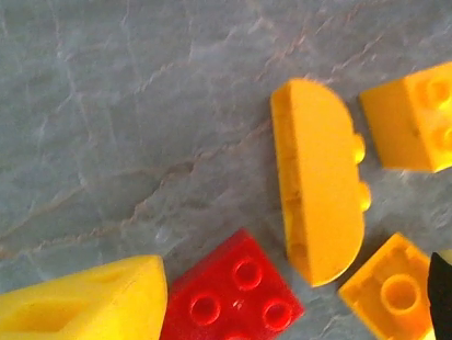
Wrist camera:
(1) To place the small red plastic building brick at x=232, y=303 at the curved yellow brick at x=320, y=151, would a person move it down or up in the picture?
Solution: up
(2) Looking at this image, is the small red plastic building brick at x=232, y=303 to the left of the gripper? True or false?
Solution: True.
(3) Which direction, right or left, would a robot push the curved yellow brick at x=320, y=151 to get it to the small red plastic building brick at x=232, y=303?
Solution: left
